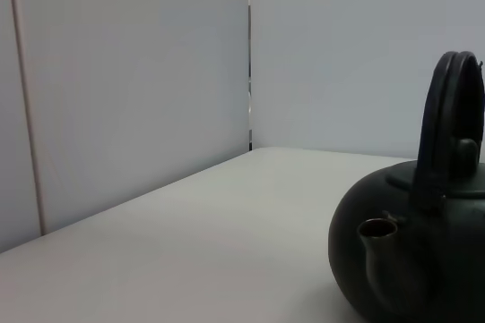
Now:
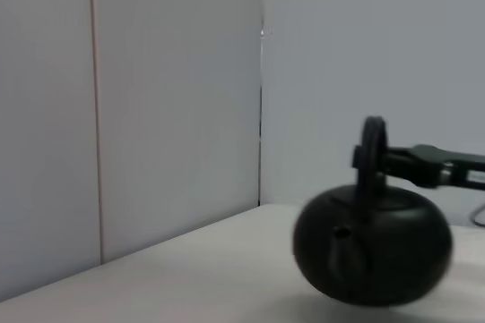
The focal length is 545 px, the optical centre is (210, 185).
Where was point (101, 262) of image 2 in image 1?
[41, 233]
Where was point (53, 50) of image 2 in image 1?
out of view
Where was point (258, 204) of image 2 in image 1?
[250, 147]
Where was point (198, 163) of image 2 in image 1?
[172, 99]
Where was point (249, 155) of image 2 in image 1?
[238, 88]
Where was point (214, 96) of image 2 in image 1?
[190, 11]
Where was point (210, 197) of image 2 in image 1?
[189, 142]
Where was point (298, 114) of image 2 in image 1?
[297, 34]
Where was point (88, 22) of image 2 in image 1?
out of view
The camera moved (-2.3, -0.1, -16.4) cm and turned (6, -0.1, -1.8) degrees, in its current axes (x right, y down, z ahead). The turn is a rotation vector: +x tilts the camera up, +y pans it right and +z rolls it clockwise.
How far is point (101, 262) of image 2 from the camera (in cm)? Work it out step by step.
Same point in image 1: (41, 233)
Lens distortion: small
Without the rotation = (41, 233) rotated by (-6, 0.1, 1.8) degrees = (37, 286)
Parallax in x = 37 - 101 = -64 px
Pixels from centre = 37 - 210 = -173 px
Depth = (focal length * move right - pixels from centre * move ahead) / parallax = (545 * (-2.3) - (-173) * (-16.4)) / (-64) = (-1253.5 - 2837.2) / (-64) = -4090.7 / (-64) = 63.9 cm
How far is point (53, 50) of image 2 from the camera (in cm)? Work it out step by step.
Same point in image 1: out of view, so can't triangulate
Estimated depth: about 55.9 cm
